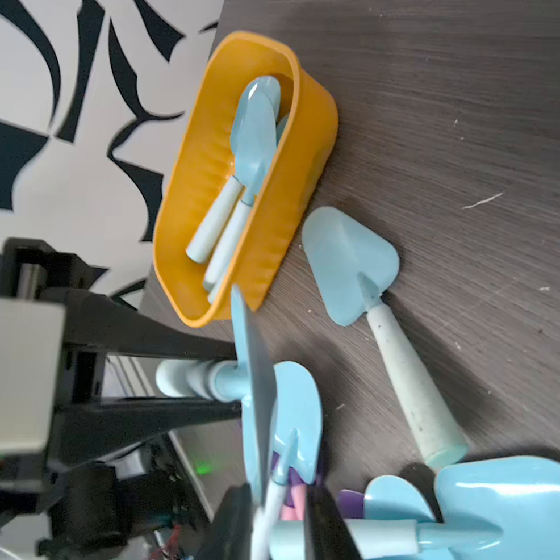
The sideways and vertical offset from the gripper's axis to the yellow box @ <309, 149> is 0.017 m to the right and 0.043 m up.
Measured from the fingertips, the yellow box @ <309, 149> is 0.263 m away.
